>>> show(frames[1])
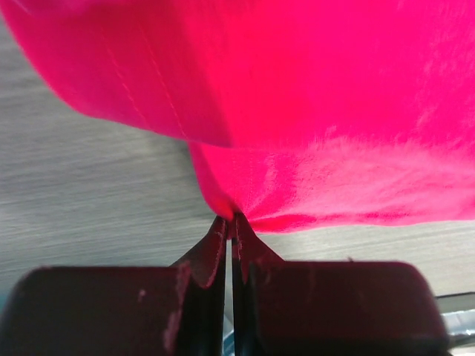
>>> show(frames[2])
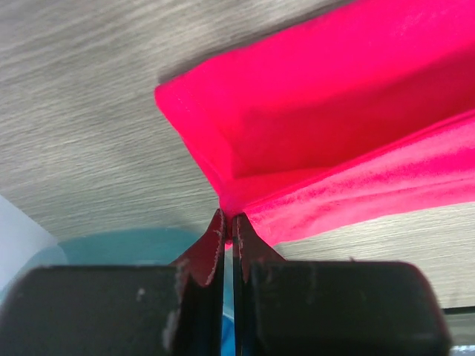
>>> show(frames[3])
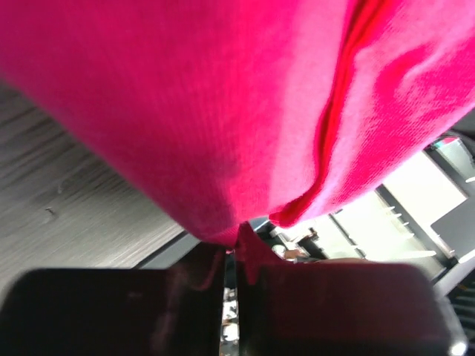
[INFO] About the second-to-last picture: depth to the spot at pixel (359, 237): 10.1 in
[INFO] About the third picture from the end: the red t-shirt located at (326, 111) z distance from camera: 3.7 in
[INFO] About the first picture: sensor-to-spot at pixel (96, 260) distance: 7.1 in
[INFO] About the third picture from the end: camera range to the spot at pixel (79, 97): 3.3 in
